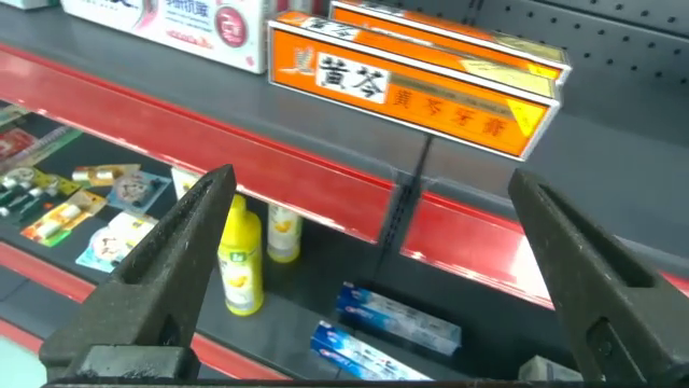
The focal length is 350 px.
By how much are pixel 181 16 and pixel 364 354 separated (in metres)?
0.467

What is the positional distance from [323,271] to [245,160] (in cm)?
43.3

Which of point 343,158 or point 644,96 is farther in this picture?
point 644,96

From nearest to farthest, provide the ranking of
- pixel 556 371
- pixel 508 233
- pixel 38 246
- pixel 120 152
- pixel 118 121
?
pixel 508 233 → pixel 118 121 → pixel 556 371 → pixel 38 246 → pixel 120 152

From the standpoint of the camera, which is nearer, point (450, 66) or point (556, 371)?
point (450, 66)

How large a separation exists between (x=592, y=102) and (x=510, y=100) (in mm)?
176

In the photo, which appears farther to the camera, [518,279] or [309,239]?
[309,239]

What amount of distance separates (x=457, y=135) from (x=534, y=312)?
54.6 cm

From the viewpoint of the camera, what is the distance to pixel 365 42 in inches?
9.15

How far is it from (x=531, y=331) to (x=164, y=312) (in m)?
0.687

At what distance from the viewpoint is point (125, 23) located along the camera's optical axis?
0.294 m

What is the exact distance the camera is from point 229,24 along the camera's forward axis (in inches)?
10.29

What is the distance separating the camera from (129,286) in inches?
3.05

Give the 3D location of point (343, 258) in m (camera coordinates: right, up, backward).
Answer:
(-0.001, -0.109, -0.659)

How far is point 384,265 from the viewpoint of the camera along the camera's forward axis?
66.3cm

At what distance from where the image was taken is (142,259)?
0.280 feet

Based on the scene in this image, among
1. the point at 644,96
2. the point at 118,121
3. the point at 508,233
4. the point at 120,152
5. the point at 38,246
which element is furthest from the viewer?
the point at 120,152

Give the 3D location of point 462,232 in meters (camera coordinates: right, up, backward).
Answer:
(0.069, -0.019, -0.209)

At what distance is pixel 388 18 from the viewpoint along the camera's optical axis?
283 mm

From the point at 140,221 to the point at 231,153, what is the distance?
1.099 feet

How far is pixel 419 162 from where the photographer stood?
227 mm

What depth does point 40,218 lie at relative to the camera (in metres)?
0.622

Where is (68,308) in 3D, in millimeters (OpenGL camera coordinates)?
(-676, -267, -863)
